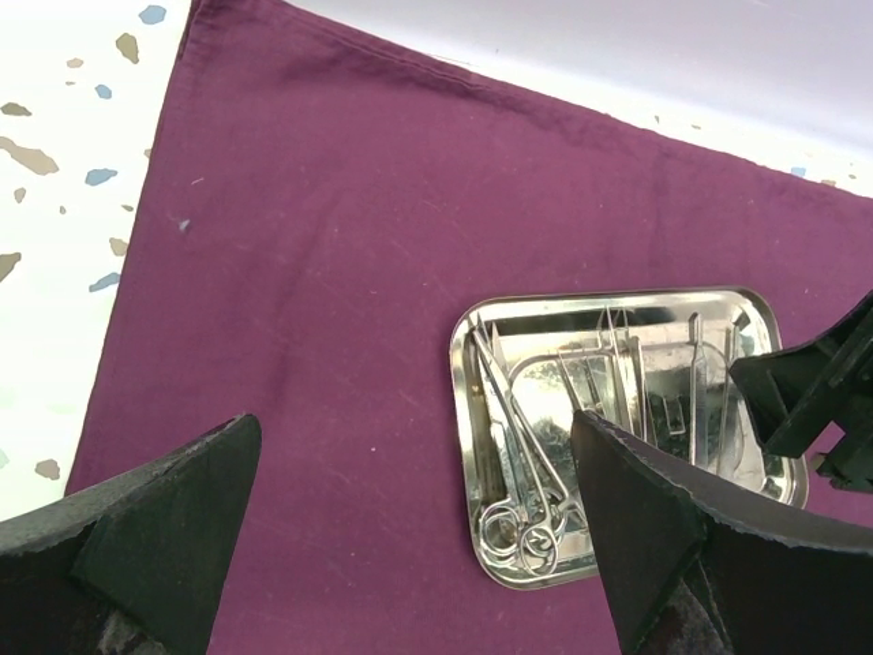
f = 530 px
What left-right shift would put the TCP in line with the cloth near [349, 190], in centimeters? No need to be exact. Left by 5 centimeters.
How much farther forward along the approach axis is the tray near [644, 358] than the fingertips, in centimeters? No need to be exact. 14 centimeters.
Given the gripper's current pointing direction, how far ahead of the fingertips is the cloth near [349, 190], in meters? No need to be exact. 0.19 meters.
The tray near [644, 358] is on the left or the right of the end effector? Right.
